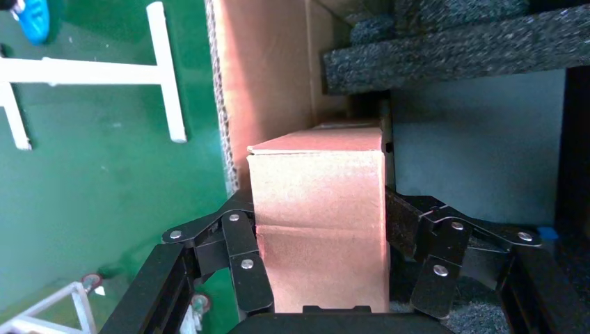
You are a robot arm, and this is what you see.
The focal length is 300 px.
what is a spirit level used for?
it's used to check whether a surface is perfectly horizontal or vertical.
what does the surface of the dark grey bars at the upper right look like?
speckled and foam-like
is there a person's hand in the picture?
no, there's no hand in view.
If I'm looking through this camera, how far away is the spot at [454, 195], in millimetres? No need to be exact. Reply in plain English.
Maybe 369 millimeters.
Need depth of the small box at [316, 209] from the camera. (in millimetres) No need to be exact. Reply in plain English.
Estimated at 124 millimeters.
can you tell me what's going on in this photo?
a black two-fingered gripper is around a small plain cardboard box, next to a bigger cardboard piece with dark grey foam on one side and a green surface with white frames on the other.
